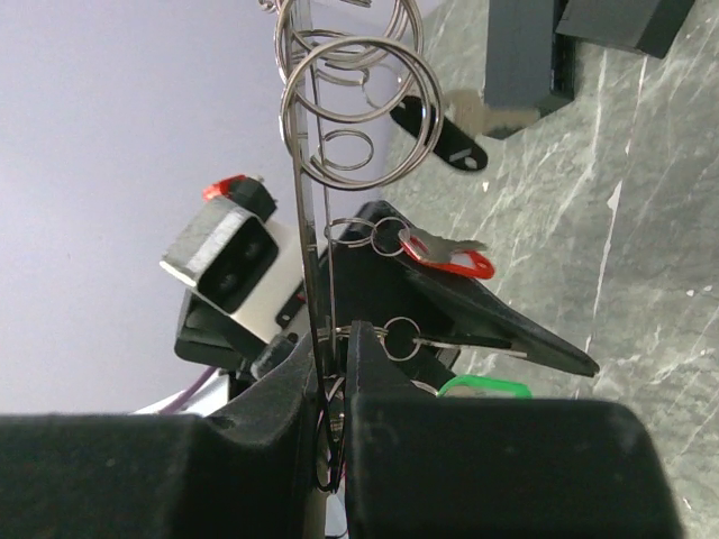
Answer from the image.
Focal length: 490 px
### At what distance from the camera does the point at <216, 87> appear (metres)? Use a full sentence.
The estimated depth of the point at <216, 87> from the camera is 0.743 m.

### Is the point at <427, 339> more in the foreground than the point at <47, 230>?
yes

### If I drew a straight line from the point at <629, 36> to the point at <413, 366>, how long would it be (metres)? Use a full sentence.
Taking depth into account, the point at <629, 36> and the point at <413, 366> are 0.271 m apart.

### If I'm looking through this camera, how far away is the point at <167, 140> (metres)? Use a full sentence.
The distance between the camera and the point at <167, 140> comes out to 0.730 m.

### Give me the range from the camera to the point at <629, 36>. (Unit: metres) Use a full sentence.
The depth of the point at <629, 36> is 0.325 m.

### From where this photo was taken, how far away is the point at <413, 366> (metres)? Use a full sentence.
The distance between the camera and the point at <413, 366> comes out to 0.250 m.

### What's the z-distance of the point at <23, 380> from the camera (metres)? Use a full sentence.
The camera is separated from the point at <23, 380> by 0.705 m.

